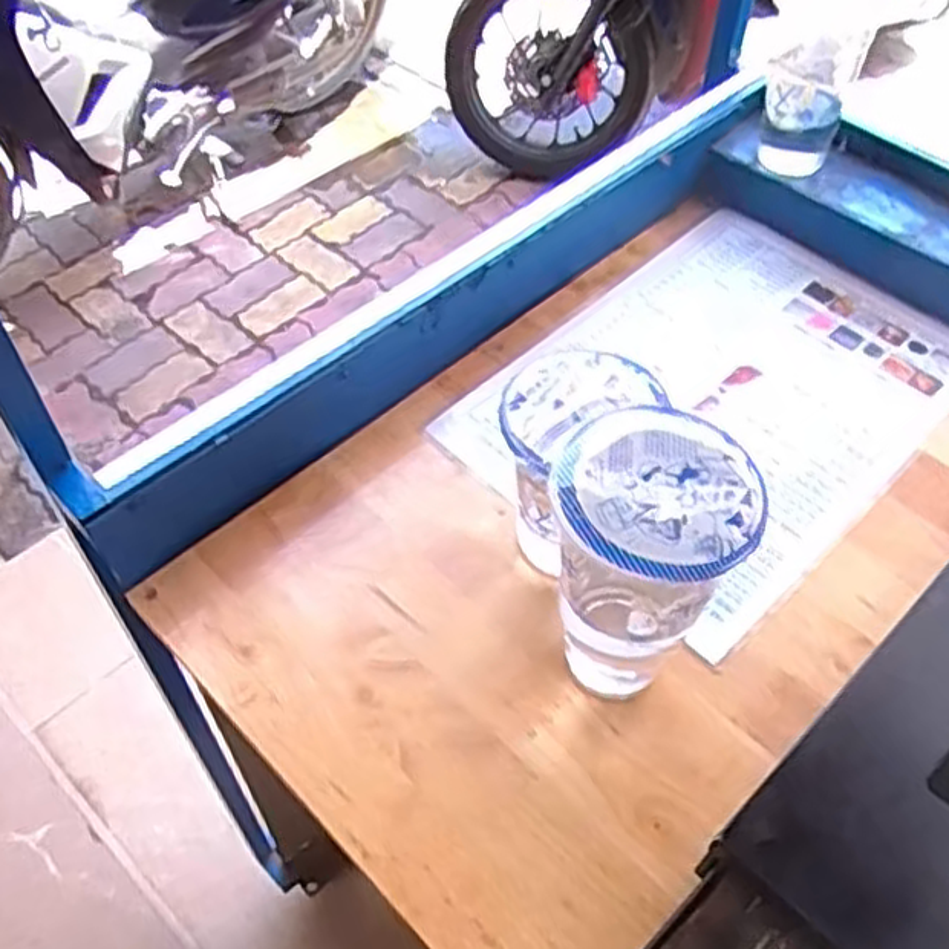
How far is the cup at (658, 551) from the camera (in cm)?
58.4
